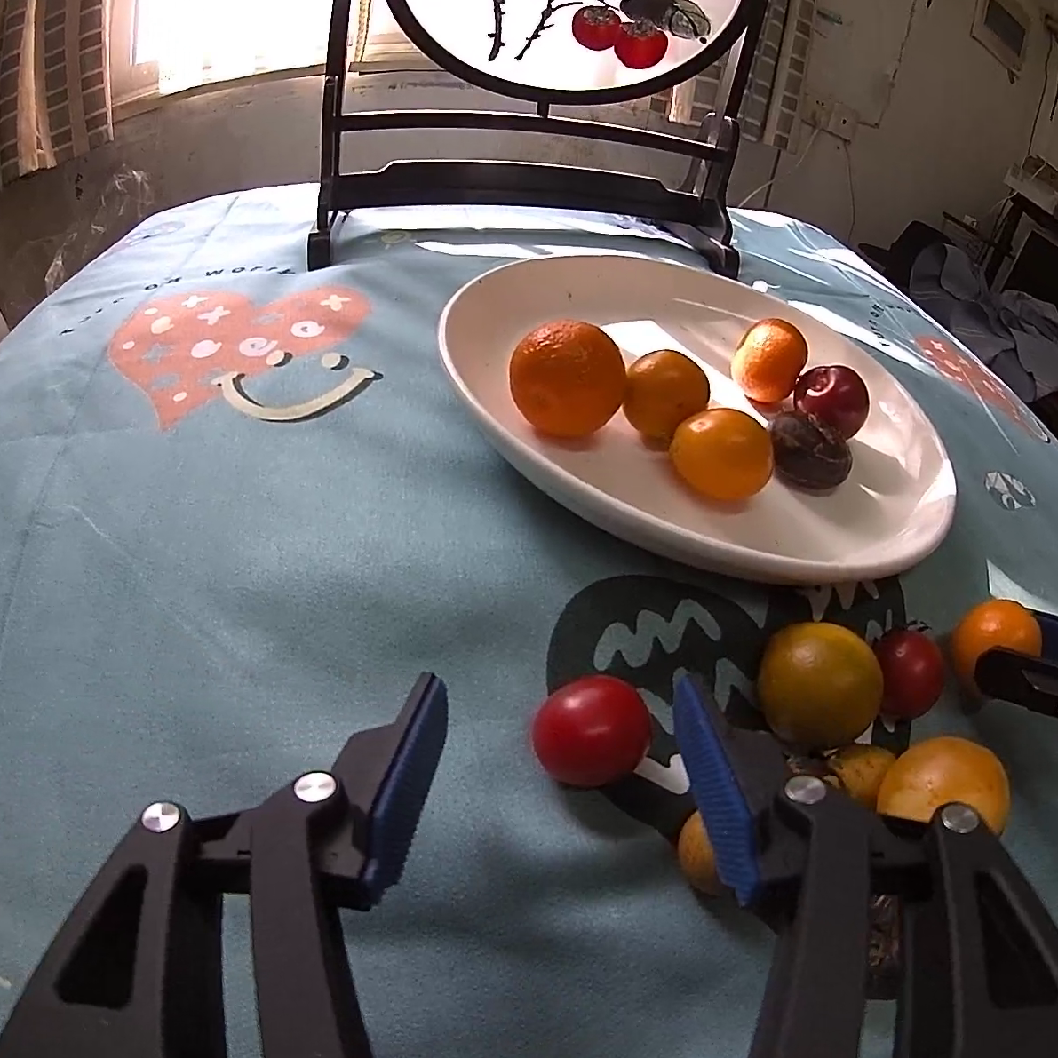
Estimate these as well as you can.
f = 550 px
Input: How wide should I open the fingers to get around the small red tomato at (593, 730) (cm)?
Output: 3.1 centimetres.
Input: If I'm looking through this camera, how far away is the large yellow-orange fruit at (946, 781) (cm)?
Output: 9.9 centimetres.
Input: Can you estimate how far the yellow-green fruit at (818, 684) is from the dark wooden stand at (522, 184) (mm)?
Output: 440 millimetres.
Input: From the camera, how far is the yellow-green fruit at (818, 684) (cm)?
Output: 13.5 centimetres.
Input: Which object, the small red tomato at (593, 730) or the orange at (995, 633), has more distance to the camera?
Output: The orange.
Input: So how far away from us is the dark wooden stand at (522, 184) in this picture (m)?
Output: 0.390 metres.
